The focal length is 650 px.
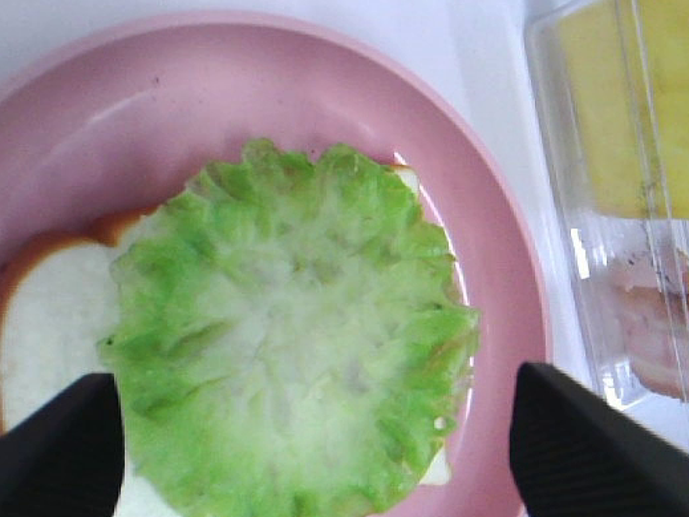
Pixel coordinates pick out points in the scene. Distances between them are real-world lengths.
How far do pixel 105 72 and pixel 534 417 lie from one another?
13.0 centimetres

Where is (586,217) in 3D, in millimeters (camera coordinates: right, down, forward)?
(100, -17, 277)

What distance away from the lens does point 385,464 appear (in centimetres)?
20.7

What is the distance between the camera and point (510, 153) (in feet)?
0.879

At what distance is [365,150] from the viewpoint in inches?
8.51

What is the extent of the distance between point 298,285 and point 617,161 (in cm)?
13.8

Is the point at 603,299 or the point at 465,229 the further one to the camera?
the point at 603,299

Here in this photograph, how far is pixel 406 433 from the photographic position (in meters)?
0.210

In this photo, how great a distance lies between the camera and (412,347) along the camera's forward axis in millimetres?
207

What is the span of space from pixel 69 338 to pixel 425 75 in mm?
156

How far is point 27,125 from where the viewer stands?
0.525 ft

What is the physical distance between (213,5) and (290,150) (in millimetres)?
54

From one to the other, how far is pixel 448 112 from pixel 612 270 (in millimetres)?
113

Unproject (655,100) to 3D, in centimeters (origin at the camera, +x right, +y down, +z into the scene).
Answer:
(10.4, -5.3, 22.7)

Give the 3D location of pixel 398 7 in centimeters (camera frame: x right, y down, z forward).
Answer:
(1.9, -9.0, 23.5)

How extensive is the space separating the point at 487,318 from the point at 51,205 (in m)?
0.150

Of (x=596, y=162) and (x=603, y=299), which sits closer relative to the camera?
(x=596, y=162)

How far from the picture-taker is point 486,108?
260mm

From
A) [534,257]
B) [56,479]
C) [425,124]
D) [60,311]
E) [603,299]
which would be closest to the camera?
[56,479]

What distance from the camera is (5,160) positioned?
16.1cm

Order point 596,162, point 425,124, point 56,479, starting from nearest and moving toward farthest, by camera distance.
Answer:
point 56,479 → point 425,124 → point 596,162

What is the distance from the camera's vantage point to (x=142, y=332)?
0.551ft

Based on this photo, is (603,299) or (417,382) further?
(603,299)
